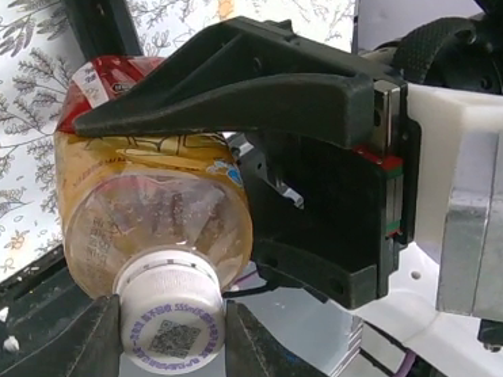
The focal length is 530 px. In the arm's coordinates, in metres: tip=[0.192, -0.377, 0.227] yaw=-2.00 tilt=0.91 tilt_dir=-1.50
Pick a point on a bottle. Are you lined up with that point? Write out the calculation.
Bottle: at (153, 208)
Going straight down, the gripper lands at: (172, 312)
Gap right in the image ≈ 0.021 m (measured in the arm's xy plane; from this camera angle, the point appears left of the landing spot)
Gap up in the image ≈ 0.017 m
Image right, in the arm's axes = (cos(yaw), sin(yaw)) = (cos(-2.00), sin(-2.00)) = (-0.416, -0.909)
Image up, in the arm's axes = (-sin(yaw), cos(yaw)) = (0.909, -0.416)
Move = gap right × image right + gap up × image up = 0.021 × (-0.416, -0.909) + 0.017 × (0.909, -0.416) = (0.007, -0.026) m
New position = tip + move = (0.192, -0.377) + (0.007, -0.026) = (0.199, -0.403) m
Length of the move = √(0.007² + (-0.026)²) = 0.027 m
Lined up (within 0.02 m)? 0.027 ≥ 0.02, so no
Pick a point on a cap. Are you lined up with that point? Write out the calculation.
Cap: at (168, 289)
Going straight down, the gripper lands at: (172, 312)
Gap right in the image ≈ -0.005 m
Gap up in the image ≈ 0.010 m
Image right, in the arm's axes = (cos(yaw), sin(yaw)) = (cos(-2.00), sin(-2.00)) = (-0.416, -0.909)
Image up, in the arm's axes = (-sin(yaw), cos(yaw)) = (0.909, -0.416)
Move = gap right × image right + gap up × image up = -0.005 × (-0.416, -0.909) + 0.010 × (0.909, -0.416) = (0.011, 0.000) m
New position = tip + move = (0.192, -0.377) + (0.011, 0.000) = (0.203, -0.377) m
Length of the move = √(0.011² + 0.000²) = 0.011 m
Lined up (within 0.02 m)? 0.011 < 0.02, so yes
